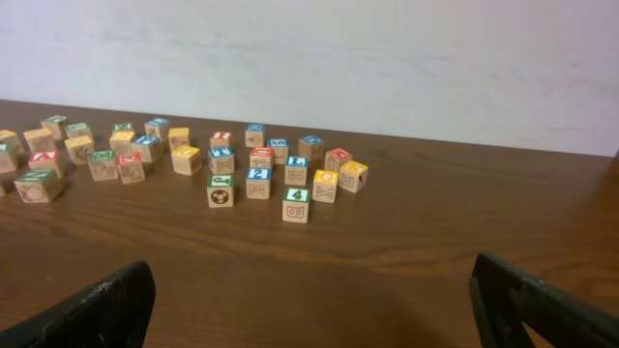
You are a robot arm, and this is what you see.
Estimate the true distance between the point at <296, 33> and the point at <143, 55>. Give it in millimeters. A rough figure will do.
approx. 290 millimeters
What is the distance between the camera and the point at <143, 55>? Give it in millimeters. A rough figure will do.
approx. 580 millimeters
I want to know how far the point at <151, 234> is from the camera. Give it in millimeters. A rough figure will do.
approx. 343 millimeters
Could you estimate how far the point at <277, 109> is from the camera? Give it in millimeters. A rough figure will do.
approx. 615 millimeters
